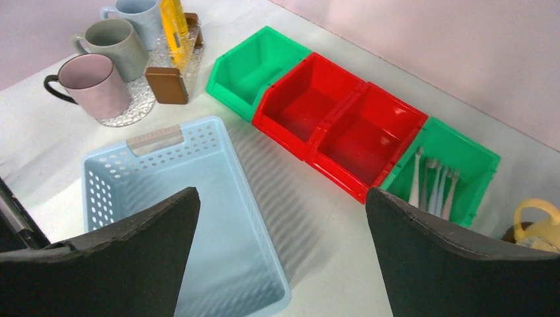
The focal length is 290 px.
### Is it a move to the right to line the TCP up with the light blue basket at <234, 285>?
[A] Yes
[B] No
B

### How far forward until the jaws are level with the light blue basket at <234, 285>?
[A] 1.0 centimeters
[B] 5.8 centimeters
[C] 1.8 centimeters
[D] 3.2 centimeters
D

